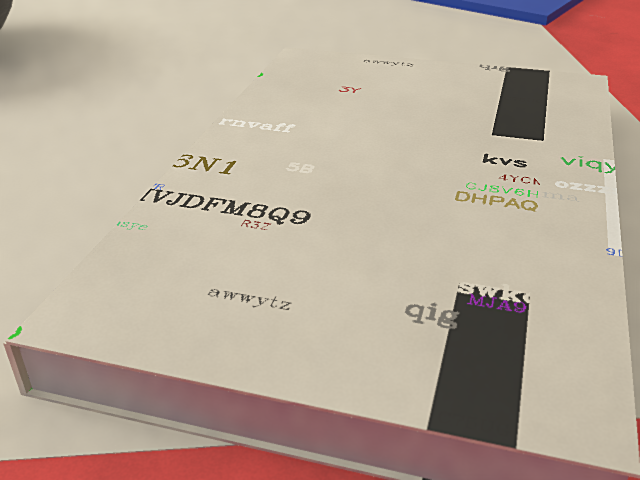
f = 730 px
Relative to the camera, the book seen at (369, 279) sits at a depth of 203 mm.
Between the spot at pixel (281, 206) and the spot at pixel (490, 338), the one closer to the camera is the spot at pixel (490, 338).
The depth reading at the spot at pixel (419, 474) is 170 mm.
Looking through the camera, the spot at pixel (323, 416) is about 168 mm away.
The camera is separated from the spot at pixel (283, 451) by 177 mm.
